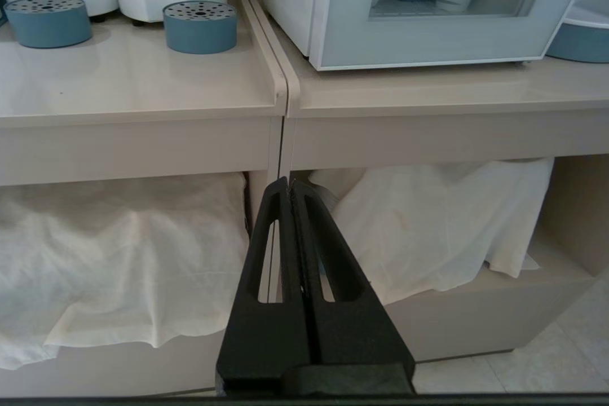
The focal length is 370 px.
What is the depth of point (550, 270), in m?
0.915
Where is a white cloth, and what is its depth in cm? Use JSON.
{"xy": [85, 264], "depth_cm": 71.7}
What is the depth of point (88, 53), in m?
0.569
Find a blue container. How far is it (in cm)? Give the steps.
Location: (201, 21)
Edge pixels: (164, 27), (236, 27)
Span in pixels = 236 - 164 = 72 px
Physical span ≈ 11.2 cm
Distance from the camera = focal length × physical span / span in pixels = 370 × 11.2 / 72 = 57.6 cm
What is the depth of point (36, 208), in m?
0.691
